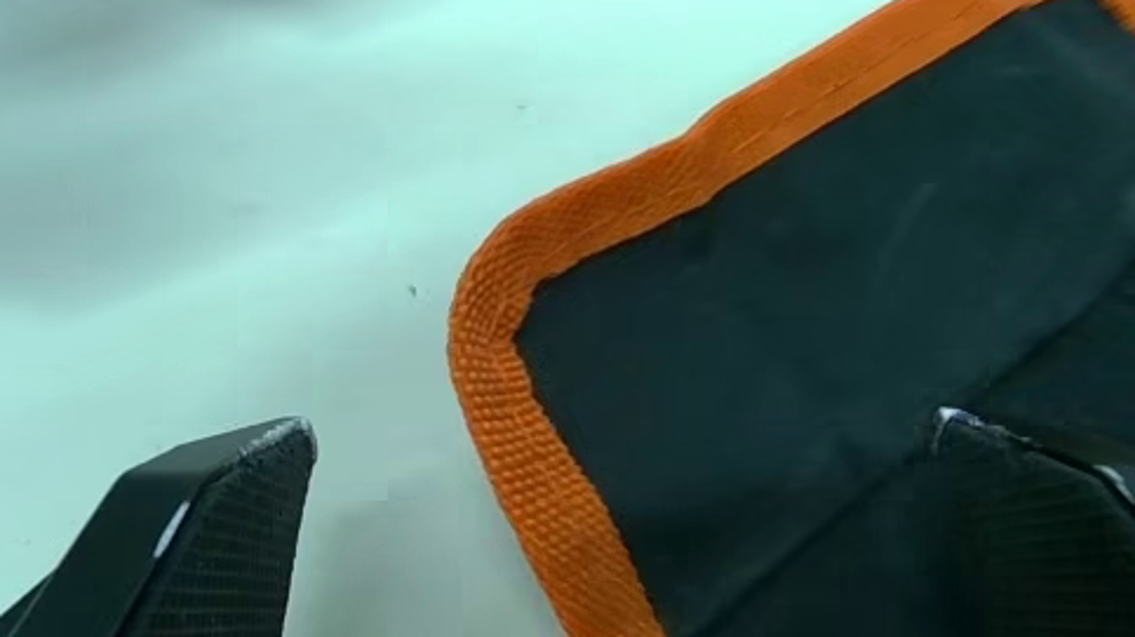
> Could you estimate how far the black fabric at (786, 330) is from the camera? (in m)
That's 0.12 m.
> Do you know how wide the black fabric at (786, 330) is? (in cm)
4 cm
